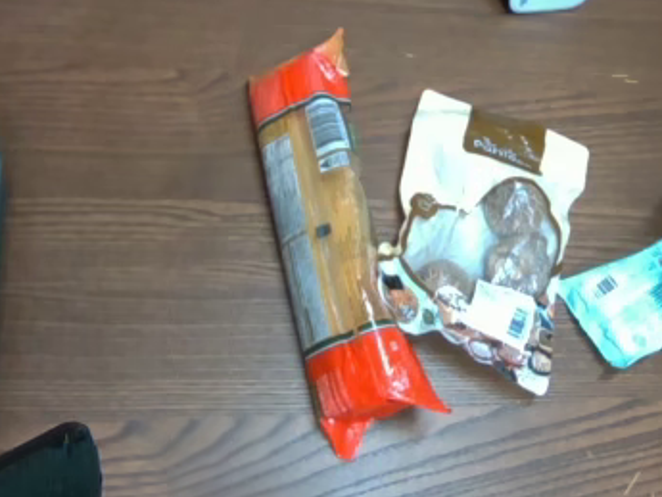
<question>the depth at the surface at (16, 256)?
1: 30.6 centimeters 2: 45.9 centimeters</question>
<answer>2</answer>
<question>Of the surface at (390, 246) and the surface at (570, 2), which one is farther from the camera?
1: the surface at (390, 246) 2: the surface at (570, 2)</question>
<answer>2</answer>
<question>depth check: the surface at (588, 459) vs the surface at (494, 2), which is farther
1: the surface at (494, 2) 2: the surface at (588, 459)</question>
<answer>1</answer>
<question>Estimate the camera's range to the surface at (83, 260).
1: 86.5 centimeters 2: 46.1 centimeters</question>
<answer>2</answer>
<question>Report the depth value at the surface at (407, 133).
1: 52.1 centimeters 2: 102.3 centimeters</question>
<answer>1</answer>
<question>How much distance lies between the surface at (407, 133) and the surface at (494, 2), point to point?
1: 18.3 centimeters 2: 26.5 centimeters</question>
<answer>1</answer>
